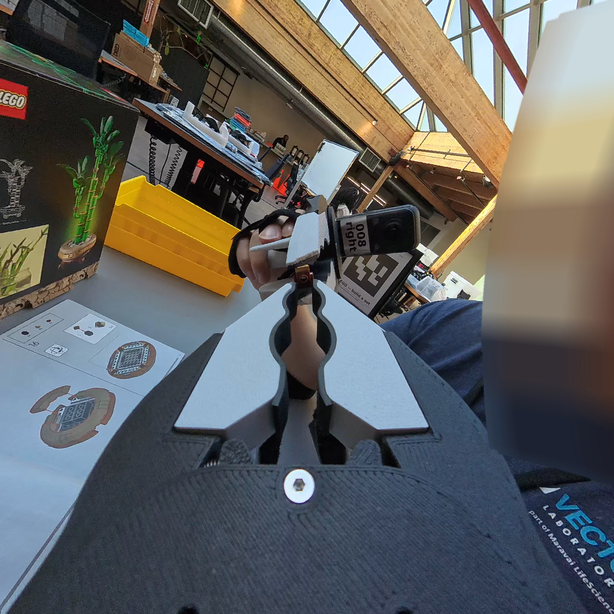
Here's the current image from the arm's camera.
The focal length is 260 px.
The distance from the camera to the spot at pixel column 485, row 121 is 4.23m.
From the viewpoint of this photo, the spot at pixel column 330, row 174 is 3.05m away.
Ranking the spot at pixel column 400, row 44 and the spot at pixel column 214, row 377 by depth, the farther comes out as the spot at pixel column 400, row 44.
